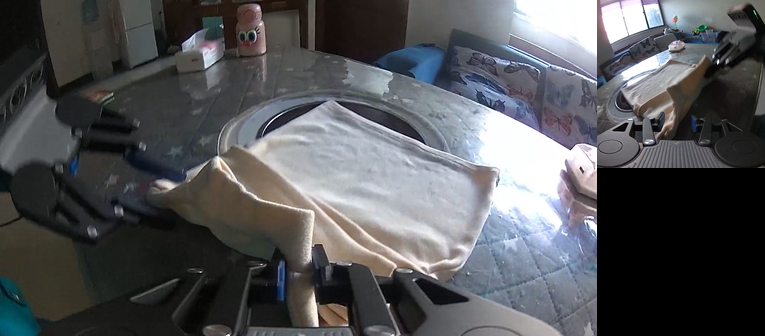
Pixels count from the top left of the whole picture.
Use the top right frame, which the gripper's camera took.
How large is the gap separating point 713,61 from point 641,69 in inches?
15.98

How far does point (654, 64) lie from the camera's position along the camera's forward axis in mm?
513

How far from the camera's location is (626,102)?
0.279 meters

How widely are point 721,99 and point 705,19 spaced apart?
2.481 m

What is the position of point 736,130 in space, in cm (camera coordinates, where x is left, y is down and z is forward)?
(-5.2, 4.1, 7.0)

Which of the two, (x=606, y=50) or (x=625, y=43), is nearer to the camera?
(x=606, y=50)

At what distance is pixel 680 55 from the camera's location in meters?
0.549

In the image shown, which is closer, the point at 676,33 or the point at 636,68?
the point at 636,68

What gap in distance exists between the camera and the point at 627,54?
1597 millimetres

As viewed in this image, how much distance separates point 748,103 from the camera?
0.600 ft

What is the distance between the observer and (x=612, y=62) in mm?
1462

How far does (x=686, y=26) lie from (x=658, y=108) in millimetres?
2859

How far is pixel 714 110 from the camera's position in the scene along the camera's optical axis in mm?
190

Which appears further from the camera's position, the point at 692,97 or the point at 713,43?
the point at 713,43

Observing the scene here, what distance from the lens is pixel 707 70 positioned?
209 mm

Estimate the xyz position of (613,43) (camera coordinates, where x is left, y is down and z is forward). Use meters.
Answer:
(1.742, -1.107, 1.888)

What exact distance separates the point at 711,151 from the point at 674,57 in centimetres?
52.9
